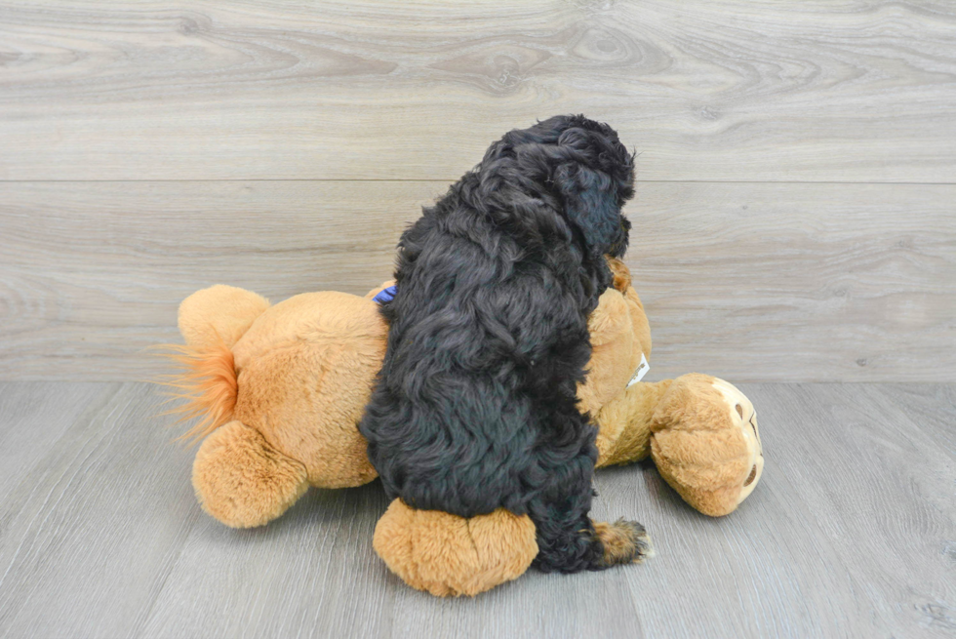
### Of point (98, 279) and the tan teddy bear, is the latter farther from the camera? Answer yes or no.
no

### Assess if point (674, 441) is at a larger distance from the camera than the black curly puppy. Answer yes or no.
yes

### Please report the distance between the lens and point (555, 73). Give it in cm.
84.6

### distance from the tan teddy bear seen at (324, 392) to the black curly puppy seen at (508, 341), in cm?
16.0

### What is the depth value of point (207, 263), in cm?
92.3

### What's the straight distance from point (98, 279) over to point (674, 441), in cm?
61.8

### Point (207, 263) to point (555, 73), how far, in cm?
40.7

